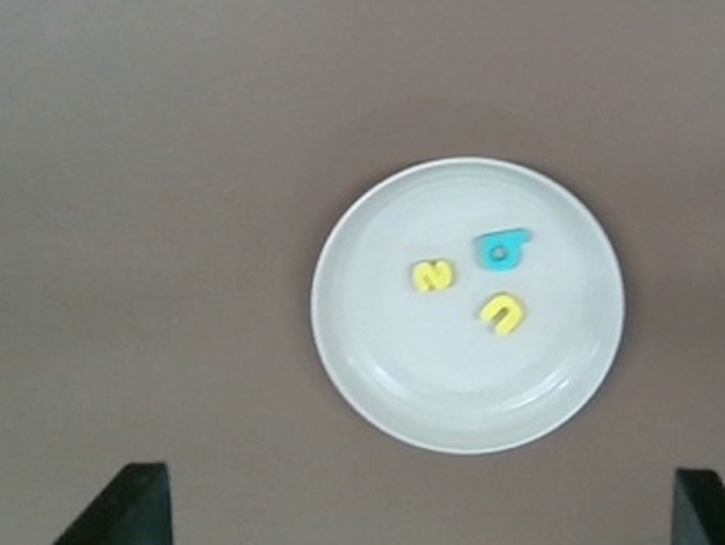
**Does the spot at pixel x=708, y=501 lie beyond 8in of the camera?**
no

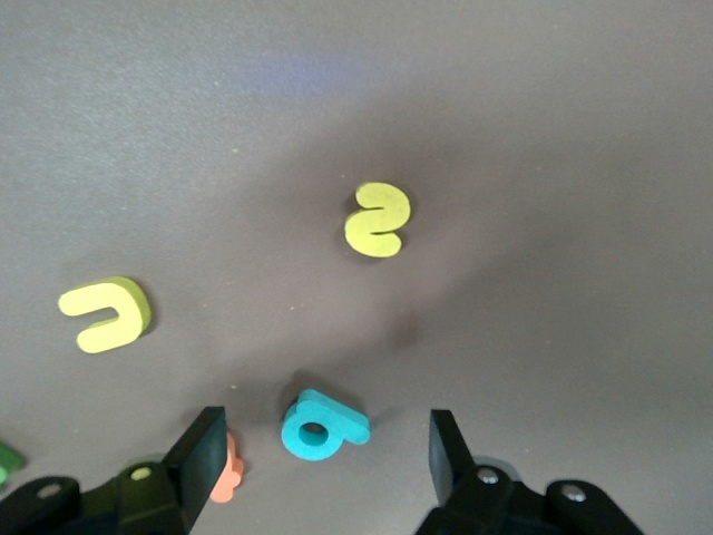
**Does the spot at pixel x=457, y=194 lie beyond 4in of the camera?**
yes

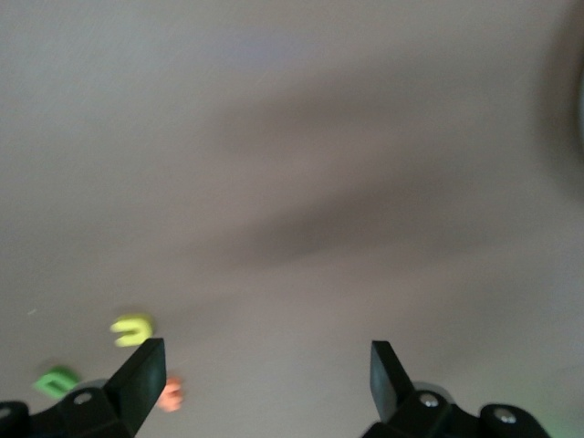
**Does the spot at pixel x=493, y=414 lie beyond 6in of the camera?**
no

